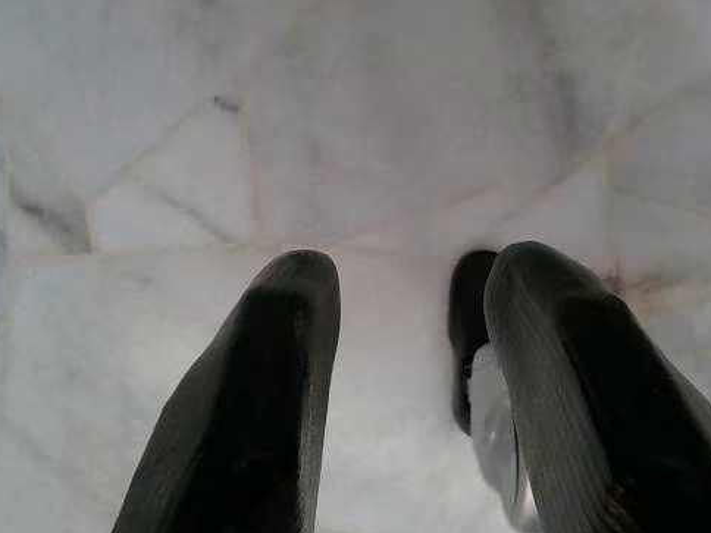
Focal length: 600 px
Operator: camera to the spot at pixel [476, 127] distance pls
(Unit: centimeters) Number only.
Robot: 64.5
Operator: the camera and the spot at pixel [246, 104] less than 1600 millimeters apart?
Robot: yes
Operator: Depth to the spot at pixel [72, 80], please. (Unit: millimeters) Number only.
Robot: 690
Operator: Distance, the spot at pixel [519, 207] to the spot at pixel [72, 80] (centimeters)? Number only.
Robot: 53.5
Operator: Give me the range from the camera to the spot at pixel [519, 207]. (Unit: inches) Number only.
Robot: 25.5
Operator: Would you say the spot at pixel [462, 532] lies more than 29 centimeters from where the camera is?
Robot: yes
